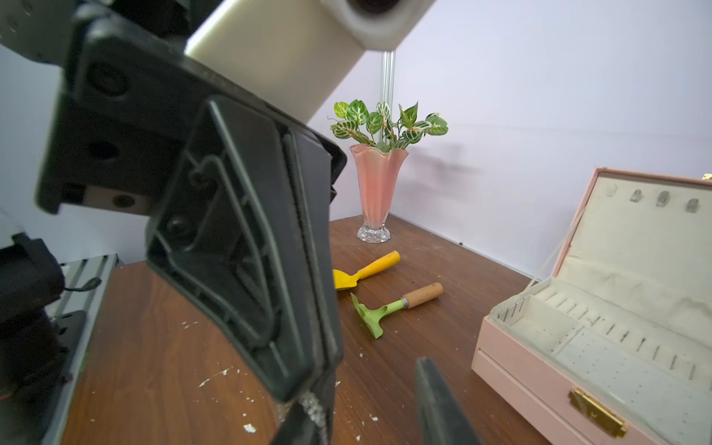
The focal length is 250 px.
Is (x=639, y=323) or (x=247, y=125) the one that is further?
(x=639, y=323)

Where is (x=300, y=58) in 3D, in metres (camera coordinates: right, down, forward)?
(-0.025, -0.058, 0.094)

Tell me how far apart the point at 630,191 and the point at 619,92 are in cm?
19.3

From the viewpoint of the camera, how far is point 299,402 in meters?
0.071

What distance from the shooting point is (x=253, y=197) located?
0.216 ft

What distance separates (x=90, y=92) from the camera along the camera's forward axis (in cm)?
6.7

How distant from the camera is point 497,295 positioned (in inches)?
19.47

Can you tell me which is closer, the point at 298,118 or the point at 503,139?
the point at 298,118

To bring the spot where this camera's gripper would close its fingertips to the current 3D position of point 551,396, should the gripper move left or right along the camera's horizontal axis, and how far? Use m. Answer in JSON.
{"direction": "right", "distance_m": 0.187}

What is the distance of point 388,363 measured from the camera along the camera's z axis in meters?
0.335

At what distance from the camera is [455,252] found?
2.148 ft

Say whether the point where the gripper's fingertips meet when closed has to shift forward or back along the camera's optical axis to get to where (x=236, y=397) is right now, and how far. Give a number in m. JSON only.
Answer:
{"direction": "forward", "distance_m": 0.191}

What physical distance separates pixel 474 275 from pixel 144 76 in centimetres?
59.4

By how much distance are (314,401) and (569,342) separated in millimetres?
344

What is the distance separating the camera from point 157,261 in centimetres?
9.2

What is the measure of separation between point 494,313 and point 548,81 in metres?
0.459

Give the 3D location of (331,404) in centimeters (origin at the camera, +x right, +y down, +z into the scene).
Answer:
(-1.2, 6.0, 9.0)

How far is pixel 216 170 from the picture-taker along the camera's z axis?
78 millimetres

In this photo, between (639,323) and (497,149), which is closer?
(639,323)

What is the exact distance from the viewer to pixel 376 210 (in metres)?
0.653

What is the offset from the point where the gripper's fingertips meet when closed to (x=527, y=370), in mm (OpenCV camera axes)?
(174, 97, 175)

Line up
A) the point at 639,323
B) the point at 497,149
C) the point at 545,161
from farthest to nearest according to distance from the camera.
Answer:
the point at 497,149 > the point at 545,161 > the point at 639,323

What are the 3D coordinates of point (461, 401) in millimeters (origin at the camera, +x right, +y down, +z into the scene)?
(113, 196, 295)

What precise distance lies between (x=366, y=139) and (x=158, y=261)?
0.567 metres

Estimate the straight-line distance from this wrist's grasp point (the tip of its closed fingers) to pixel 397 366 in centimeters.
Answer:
27.3

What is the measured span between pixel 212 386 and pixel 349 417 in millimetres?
167

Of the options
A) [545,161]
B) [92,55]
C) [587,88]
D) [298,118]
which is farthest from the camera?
[545,161]
